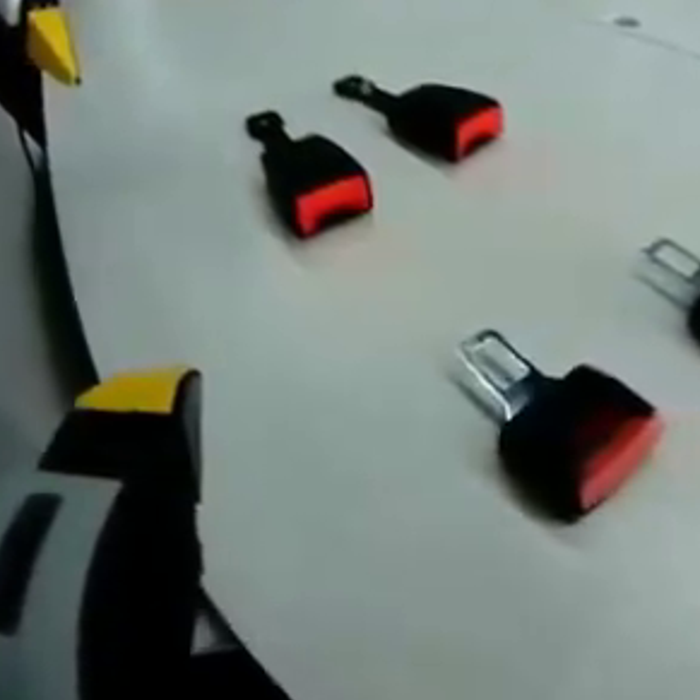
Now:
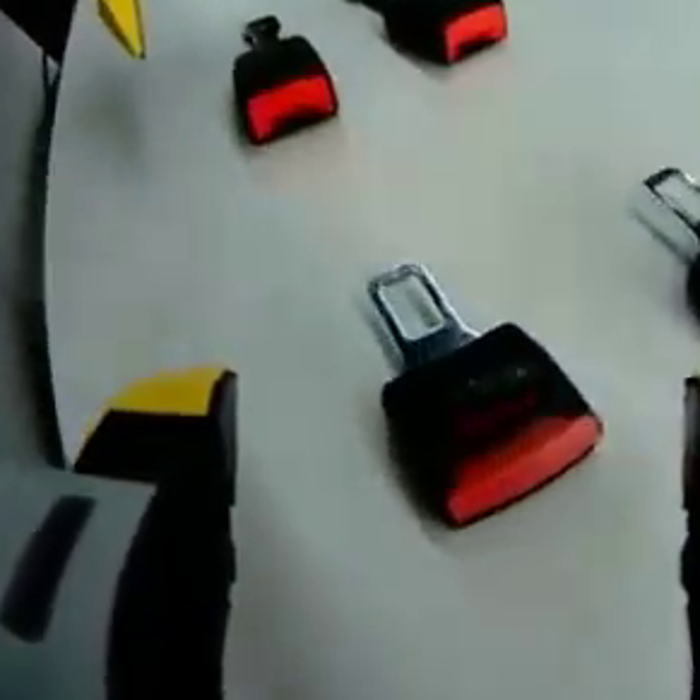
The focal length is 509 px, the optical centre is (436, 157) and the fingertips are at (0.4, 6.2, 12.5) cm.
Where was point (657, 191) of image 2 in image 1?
[655, 256]
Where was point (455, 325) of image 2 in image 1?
[537, 372]
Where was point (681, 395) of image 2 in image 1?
out of view
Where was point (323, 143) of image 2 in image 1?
[364, 234]
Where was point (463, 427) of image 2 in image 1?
[576, 439]
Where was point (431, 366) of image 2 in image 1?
[538, 402]
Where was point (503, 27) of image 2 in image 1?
[501, 125]
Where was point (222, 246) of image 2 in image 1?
[298, 330]
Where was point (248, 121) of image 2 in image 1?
[293, 218]
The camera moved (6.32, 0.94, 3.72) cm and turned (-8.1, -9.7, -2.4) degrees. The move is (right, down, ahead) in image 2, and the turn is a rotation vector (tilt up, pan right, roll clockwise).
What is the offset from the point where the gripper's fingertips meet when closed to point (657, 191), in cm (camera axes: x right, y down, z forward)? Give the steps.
Same point in image 1: (655, 256)
Lens distortion: too large to triangulate
Estimated depth ~ 18.8 cm
Right of the camera ~ 8.8 cm
Down from the camera ~ 1.3 cm
Offset = (right, down, depth) - fingertips = (8.8, 1.3, 18.8) - (0.4, 6.2, 12.5) = (8.4, -4.9, 6.3) cm
If I closed now, would that point be between the fingertips? no
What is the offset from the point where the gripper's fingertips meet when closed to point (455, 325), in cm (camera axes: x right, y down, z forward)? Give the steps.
Same point in image 1: (537, 372)
Lens distortion: large, but it has little effect on this depth
Corrected for the turn = (537, 372) rotated by (8.1, 9.7, 2.4) degrees = (615, 305)
Parallax in x = 615 - 455 = 160 px
Pixels from centre = 615 - 436 = 179 px
Depth = (focal length * move right - pixels from centre * move ahead) / parallax = (509 * 6.32 - 179 * 3.72) / 160 = (3216.88 - 665.88) / 160 = 2551 / 160 = 15.9 cm
Right of the camera ~ 0.6 cm
Down from the camera ~ 5.5 cm
Offset = (right, down, depth) - fingertips = (0.6, 5.5, 15.9) - (0.4, 6.2, 12.5) = (0.2, -0.7, 3.4) cm
If I closed now, would that point be between the fingertips? no
